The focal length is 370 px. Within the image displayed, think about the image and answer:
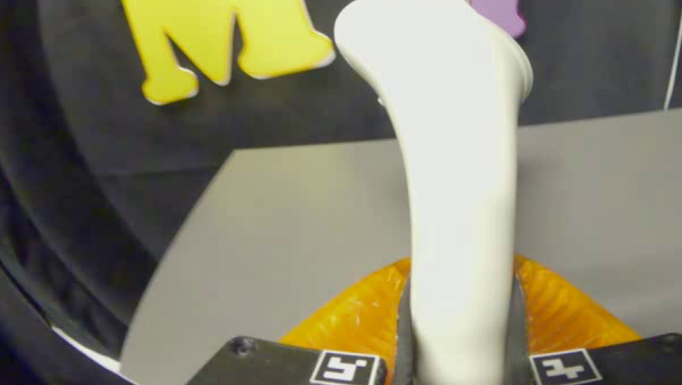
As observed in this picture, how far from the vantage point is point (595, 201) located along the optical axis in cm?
21.7

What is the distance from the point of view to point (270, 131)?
65.5 centimetres

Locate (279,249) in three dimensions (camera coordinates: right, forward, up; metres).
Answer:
(-0.046, 0.264, -0.048)

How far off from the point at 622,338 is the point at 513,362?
0.104ft

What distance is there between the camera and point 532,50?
0.495 metres

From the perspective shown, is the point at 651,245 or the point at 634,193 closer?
the point at 651,245

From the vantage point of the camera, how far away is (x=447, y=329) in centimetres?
10.4

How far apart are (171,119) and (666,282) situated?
2.473 feet

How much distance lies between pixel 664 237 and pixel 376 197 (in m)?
0.213

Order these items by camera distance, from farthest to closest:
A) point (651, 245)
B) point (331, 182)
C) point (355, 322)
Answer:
point (331, 182)
point (651, 245)
point (355, 322)

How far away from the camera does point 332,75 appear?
56.9cm

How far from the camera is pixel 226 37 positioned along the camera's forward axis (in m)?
0.521

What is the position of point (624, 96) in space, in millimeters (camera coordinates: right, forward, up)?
(505, 496, 181)

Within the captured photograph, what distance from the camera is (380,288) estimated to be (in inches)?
5.00

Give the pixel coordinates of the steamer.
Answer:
(455,153)

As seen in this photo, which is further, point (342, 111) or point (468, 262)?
point (342, 111)

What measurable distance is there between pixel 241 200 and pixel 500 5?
0.488m

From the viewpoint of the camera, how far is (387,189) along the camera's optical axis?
0.291m
